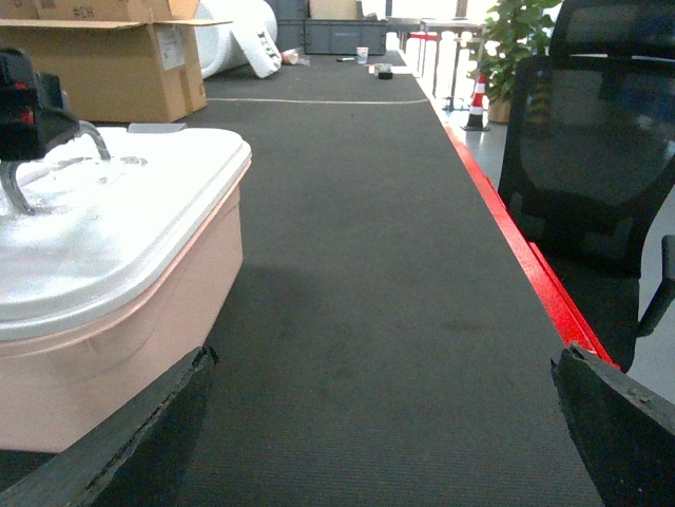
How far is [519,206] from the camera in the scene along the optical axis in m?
1.306

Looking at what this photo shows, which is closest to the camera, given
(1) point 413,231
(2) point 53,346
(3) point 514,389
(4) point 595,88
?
(2) point 53,346

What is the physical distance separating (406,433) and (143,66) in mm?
1135

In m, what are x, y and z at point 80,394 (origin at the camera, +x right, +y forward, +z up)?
(-0.158, 0.255, -0.079)

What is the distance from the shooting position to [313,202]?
72.5cm

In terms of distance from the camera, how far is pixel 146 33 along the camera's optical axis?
104.2 centimetres

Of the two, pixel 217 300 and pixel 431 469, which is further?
pixel 217 300

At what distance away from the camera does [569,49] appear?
112.0 cm

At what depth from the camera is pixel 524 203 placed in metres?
1.294

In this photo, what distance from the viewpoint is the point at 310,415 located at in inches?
13.65

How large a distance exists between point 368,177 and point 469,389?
53.5 cm

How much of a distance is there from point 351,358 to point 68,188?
10.99 inches

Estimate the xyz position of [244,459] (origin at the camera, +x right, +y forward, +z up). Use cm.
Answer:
(-7.3, 31.4, -14.6)

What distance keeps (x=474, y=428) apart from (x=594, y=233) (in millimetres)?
1068

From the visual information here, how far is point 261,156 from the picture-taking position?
3.037 feet

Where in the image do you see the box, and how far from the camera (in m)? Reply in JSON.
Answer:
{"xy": [115, 317], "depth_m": 0.231}

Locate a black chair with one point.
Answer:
(601, 158)

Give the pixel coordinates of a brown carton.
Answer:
(115, 63)

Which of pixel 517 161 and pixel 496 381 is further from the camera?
pixel 517 161

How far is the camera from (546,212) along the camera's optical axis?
125.9cm
